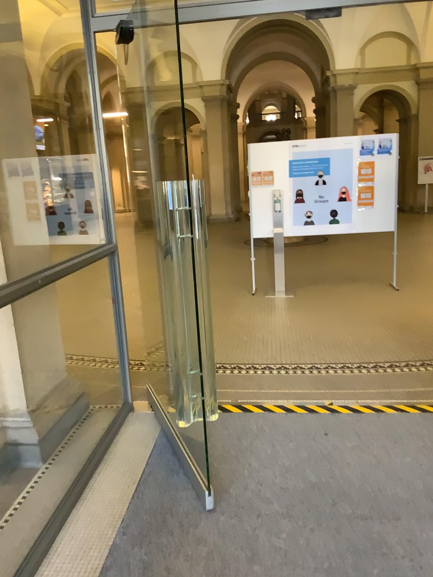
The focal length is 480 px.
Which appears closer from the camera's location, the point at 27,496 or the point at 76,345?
the point at 27,496

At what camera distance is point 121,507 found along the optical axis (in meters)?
2.30

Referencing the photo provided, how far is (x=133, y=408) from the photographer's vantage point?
327 cm

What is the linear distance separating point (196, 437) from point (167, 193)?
4.55ft

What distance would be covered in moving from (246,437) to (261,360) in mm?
1201

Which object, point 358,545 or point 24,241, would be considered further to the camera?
point 24,241

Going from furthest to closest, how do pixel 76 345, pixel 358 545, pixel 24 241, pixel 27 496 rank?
pixel 76 345
pixel 24 241
pixel 27 496
pixel 358 545

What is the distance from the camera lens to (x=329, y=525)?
2109mm

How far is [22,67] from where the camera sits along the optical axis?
2688mm

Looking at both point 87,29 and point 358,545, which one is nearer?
point 358,545

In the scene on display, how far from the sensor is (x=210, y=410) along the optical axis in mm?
2496

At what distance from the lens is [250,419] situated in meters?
3.07

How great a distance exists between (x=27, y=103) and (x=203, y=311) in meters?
1.65

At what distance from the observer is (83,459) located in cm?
272

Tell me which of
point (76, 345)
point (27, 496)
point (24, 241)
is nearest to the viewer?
point (27, 496)

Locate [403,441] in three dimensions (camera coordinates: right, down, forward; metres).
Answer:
(1.07, 0.91, 2.72)

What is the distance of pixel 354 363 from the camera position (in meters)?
3.85

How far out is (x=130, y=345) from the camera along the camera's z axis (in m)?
3.39

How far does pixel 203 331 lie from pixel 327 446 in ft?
3.70

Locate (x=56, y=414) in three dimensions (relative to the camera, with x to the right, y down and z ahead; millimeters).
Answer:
(-972, 810, 2926)

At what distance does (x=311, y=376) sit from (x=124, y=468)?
1.65 m

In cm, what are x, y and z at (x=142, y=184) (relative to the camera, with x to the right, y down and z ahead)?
(-49, -65, 320)

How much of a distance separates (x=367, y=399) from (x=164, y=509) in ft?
5.34
